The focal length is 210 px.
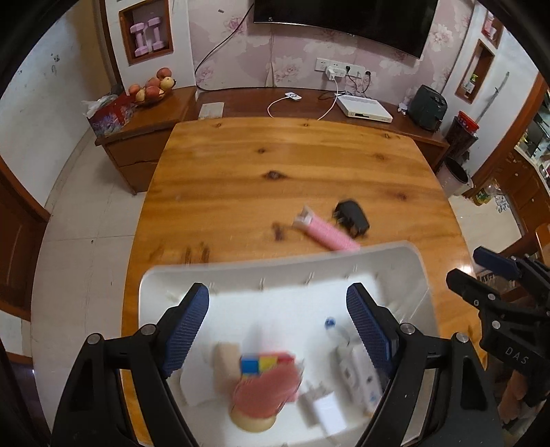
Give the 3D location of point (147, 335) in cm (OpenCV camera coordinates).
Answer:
(-5.1, 4.2, 6.5)

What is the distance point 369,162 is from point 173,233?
1.332ft

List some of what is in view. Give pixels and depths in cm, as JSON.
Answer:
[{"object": "pink round lid", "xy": [266, 389], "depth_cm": 15.3}, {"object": "white charger", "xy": [324, 409], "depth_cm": 16.1}, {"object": "black adapter", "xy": [352, 218], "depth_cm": 30.5}, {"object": "fruit bowl", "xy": [153, 89], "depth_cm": 72.1}, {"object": "colour cube", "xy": [265, 363], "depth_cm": 17.8}, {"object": "white bin", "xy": [395, 254], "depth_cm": 23.5}]

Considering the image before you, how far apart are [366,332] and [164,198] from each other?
0.353 metres

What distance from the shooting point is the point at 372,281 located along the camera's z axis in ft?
0.926

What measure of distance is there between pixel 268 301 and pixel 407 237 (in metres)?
0.265

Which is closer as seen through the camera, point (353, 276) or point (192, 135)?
point (353, 276)

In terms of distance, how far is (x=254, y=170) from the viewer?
36.9 cm

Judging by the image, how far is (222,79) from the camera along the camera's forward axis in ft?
3.381

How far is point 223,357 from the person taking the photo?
18.5 centimetres

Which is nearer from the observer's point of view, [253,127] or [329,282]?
[329,282]

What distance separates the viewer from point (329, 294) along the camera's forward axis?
27.0 cm

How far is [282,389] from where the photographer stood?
6.04 inches

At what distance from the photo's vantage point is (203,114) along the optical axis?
938 mm

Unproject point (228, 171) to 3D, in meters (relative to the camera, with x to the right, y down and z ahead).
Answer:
(-0.086, -0.106, 0.364)

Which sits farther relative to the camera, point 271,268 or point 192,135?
point 192,135

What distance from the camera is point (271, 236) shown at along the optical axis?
12.12 inches

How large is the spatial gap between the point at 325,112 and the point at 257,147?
828 mm
